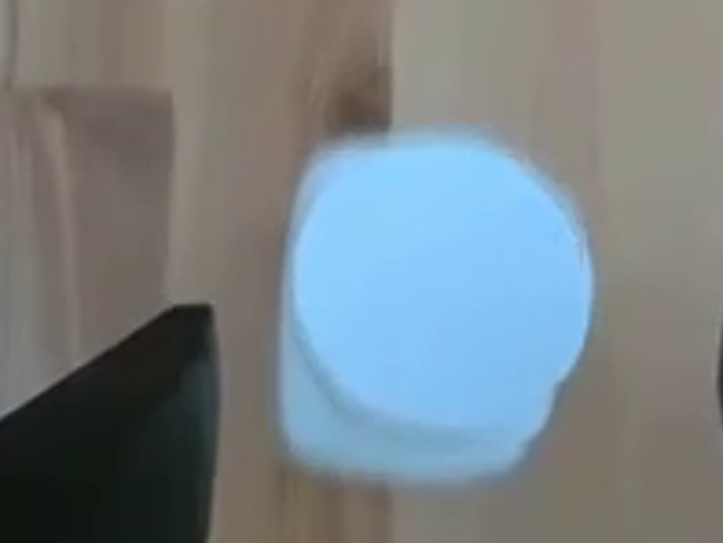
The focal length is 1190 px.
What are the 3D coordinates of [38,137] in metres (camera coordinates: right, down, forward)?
(-0.064, -0.027, 0.236)

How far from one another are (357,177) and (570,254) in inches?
1.16

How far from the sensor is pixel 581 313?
15.4 centimetres

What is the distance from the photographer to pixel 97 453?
3.01 inches

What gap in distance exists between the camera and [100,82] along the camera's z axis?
23.9 cm

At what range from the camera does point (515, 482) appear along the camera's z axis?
0.240m

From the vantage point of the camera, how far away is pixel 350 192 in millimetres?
151

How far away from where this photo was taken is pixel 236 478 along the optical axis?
0.764 feet

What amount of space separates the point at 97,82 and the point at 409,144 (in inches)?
4.21

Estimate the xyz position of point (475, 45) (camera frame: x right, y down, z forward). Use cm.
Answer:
(2.4, -4.8, 25.1)

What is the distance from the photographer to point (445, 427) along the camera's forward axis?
0.487ft

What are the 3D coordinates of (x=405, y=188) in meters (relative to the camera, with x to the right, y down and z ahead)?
(0.006, -0.011, 0.152)

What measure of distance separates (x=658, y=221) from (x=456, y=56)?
2.17 inches

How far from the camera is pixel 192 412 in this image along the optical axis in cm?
9.4

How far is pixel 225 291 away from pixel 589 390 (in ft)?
0.249

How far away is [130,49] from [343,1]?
46mm

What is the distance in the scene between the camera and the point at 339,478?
23.5 centimetres
